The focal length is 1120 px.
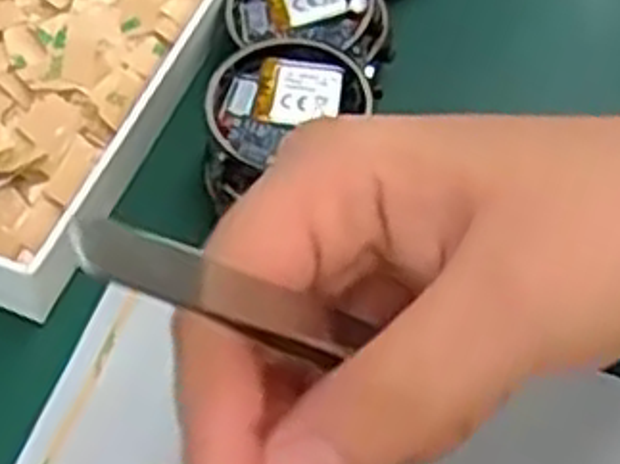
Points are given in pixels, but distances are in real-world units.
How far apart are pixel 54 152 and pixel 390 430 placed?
0.160m

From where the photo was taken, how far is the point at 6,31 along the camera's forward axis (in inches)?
13.16

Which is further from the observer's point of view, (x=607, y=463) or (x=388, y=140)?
(x=607, y=463)

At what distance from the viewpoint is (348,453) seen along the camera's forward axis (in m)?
0.195

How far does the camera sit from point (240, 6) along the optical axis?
1.110 ft

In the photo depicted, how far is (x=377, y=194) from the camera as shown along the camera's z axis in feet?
0.684

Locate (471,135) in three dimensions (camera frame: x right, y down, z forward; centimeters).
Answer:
(3.2, -1.9, 21.9)

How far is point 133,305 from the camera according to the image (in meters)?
0.295

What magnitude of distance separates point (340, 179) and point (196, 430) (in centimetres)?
5.2

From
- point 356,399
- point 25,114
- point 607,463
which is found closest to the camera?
point 356,399

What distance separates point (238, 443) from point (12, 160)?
14.7cm

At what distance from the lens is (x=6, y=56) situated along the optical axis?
13.00 inches

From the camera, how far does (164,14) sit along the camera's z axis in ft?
1.124

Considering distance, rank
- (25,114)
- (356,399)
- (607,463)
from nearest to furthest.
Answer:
(356,399) → (607,463) → (25,114)

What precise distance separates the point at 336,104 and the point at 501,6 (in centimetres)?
11.1

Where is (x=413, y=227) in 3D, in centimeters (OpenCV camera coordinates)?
(1.9, -0.1, 20.7)

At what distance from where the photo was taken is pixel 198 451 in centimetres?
19.7

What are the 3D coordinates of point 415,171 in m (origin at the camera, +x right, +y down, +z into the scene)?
(0.019, -0.011, 0.205)

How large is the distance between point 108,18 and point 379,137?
0.508ft

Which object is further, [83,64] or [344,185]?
[83,64]

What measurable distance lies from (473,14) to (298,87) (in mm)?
109

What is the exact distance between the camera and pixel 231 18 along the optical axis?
1.103 ft
